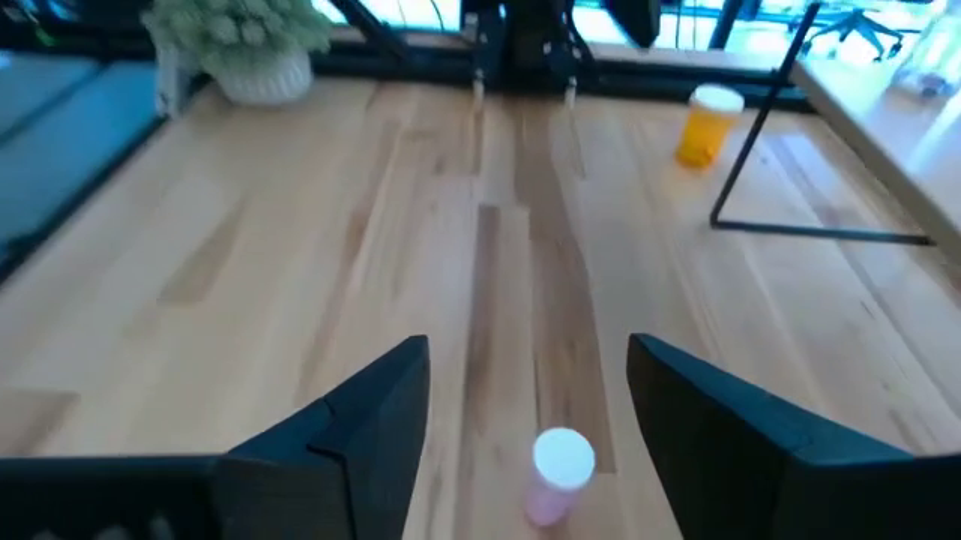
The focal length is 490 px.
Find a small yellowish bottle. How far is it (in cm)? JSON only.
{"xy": [715, 99], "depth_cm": 45.3}
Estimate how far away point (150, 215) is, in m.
0.385
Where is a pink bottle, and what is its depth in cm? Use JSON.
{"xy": [562, 474], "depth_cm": 20.2}
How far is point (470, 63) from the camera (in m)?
0.580
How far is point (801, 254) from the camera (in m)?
0.405
